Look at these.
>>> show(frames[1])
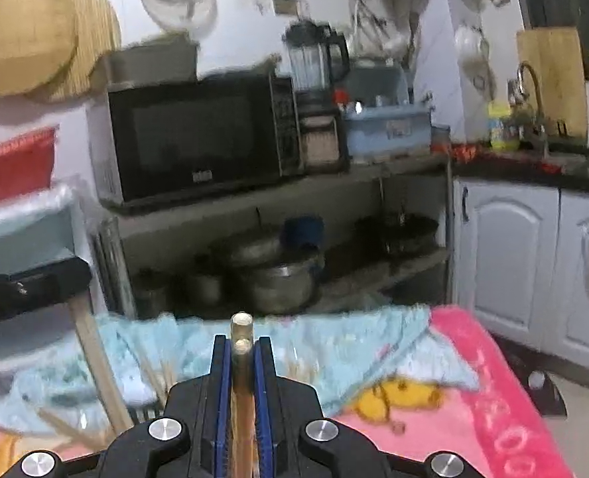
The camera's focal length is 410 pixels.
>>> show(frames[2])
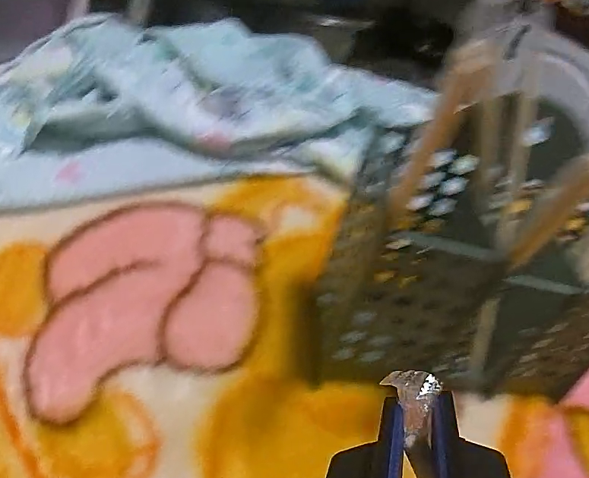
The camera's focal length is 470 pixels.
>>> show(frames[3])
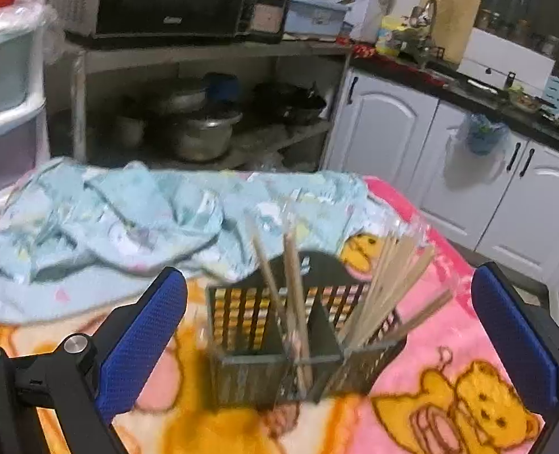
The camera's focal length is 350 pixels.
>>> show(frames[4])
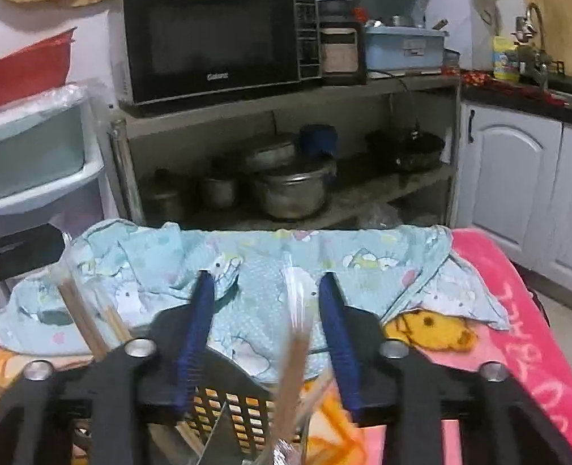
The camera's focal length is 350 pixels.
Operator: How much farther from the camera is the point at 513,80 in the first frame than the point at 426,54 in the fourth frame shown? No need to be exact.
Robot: 276 mm
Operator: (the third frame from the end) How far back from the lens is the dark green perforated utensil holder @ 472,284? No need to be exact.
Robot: 194 mm
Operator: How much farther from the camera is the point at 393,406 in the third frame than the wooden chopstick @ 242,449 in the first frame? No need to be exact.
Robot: 230 mm
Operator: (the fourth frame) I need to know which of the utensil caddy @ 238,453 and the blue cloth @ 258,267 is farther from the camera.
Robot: the blue cloth
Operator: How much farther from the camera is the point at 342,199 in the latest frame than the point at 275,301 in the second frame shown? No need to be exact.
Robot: 776 mm
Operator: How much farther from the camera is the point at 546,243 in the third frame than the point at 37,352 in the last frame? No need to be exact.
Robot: 837 mm
